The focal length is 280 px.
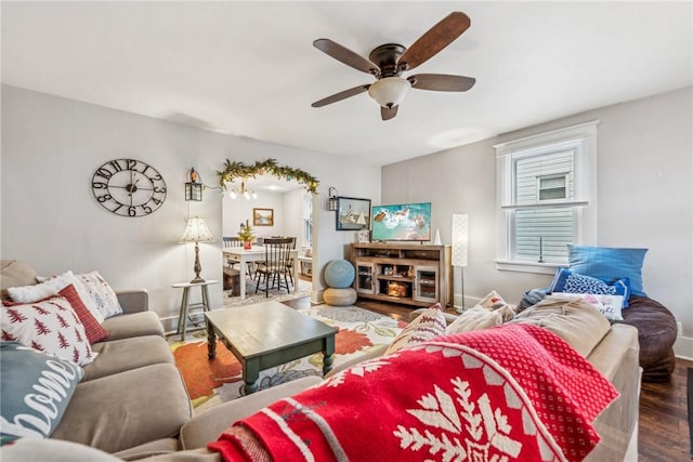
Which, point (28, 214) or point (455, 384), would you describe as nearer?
point (455, 384)

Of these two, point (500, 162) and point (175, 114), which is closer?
point (175, 114)

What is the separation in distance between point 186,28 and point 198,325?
2918 mm

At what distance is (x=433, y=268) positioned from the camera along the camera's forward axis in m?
3.98

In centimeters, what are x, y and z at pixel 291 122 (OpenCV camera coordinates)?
(-64, -126, 325)

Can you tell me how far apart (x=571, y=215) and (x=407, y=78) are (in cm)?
264

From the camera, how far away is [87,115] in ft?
9.00

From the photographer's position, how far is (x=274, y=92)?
2.55 meters

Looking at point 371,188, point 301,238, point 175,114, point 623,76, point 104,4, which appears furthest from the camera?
point 301,238

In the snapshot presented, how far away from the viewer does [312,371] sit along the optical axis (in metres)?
2.28

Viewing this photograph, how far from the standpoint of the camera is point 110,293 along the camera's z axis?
2.23m

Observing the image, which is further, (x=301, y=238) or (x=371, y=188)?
(x=301, y=238)

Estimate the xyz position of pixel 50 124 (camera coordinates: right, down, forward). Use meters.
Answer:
(-2.74, -0.98, 2.58)

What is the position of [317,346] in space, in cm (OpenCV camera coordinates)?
(-20, 81, 196)

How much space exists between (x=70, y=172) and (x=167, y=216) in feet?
2.89

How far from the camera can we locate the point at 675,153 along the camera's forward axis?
2.53m

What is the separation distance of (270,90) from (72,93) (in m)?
1.83

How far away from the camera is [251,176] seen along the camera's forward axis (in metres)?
3.78

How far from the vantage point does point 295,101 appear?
2.72m

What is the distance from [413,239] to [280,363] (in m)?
3.10

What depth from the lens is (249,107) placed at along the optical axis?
284 cm

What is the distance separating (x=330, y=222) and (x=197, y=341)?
2530 millimetres

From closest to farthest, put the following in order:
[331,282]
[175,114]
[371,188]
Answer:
[175,114] → [331,282] → [371,188]
